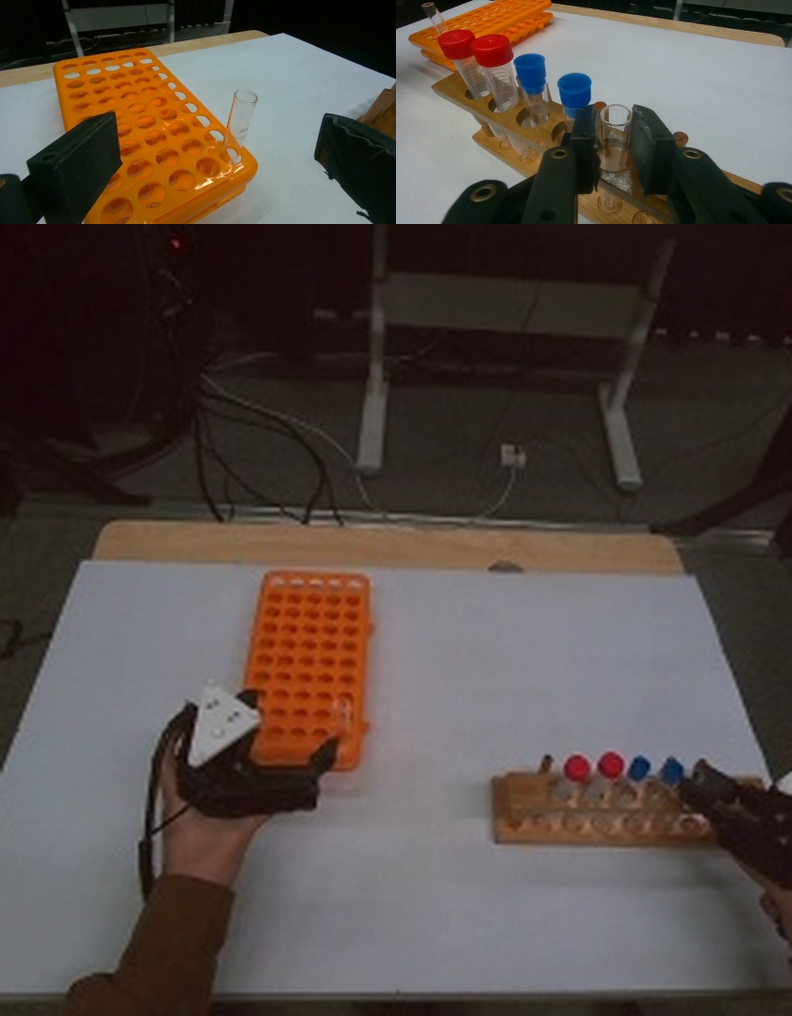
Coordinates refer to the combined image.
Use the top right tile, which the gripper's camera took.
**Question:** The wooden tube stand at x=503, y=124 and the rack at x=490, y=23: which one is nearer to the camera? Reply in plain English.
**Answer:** That's the wooden tube stand.

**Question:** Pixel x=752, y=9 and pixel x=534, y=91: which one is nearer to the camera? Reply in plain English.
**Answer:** That's pixel x=534, y=91.

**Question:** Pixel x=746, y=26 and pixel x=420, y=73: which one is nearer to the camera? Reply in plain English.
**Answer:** That's pixel x=420, y=73.

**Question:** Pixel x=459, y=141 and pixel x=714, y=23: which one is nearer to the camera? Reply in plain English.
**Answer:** That's pixel x=459, y=141.

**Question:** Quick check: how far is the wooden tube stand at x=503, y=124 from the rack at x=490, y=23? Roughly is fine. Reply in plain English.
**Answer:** The distance is about 31 centimetres.

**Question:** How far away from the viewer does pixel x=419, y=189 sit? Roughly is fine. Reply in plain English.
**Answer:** Around 20 centimetres.

